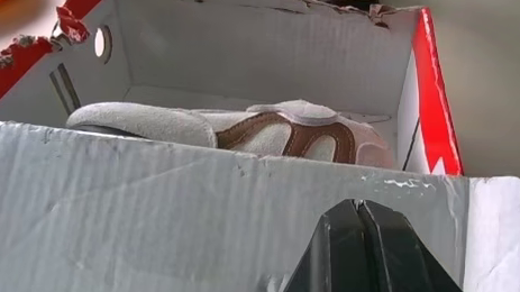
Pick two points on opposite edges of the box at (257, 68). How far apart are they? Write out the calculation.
Real size ≈ 18.1 cm
Endpoints: (18, 40), (444, 91)
Apparent size = √((444 - 18)² + (91 - 40)²) = 429 px
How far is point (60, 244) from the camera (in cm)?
11.7
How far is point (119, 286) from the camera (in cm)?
11.3
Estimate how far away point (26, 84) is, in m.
0.18
